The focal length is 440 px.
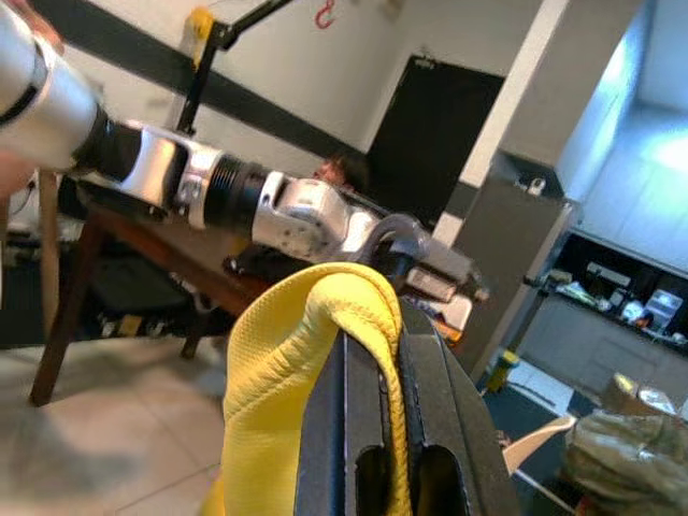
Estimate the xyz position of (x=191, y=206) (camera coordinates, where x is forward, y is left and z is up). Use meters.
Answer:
(0.344, 0.118, 0.037)

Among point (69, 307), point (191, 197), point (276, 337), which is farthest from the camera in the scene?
point (69, 307)

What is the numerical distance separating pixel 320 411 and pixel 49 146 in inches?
11.78

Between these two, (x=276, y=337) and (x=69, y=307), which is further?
(x=69, y=307)

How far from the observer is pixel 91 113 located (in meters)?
0.293

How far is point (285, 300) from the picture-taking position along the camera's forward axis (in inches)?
4.18

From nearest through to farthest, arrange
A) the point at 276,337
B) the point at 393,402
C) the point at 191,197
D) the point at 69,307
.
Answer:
the point at 393,402 → the point at 276,337 → the point at 191,197 → the point at 69,307

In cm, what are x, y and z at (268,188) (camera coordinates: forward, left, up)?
(33.2, 5.6, 5.0)

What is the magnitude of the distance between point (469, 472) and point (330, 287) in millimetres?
42

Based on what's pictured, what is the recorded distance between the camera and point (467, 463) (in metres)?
0.063

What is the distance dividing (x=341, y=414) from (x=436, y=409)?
1.6 cm

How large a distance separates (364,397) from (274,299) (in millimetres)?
46

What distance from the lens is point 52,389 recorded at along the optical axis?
1034 millimetres

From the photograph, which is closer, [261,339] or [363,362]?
[363,362]

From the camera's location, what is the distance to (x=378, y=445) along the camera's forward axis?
6.4cm

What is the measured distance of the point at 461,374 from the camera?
0.079 m

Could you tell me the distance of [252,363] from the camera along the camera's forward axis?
4.47 inches

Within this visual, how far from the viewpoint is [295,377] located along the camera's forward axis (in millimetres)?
102

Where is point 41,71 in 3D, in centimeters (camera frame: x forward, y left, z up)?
(26.0, 17.9, 10.9)

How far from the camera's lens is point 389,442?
0.068 meters

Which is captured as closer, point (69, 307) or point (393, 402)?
point (393, 402)

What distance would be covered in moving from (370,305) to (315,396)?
0.065 ft
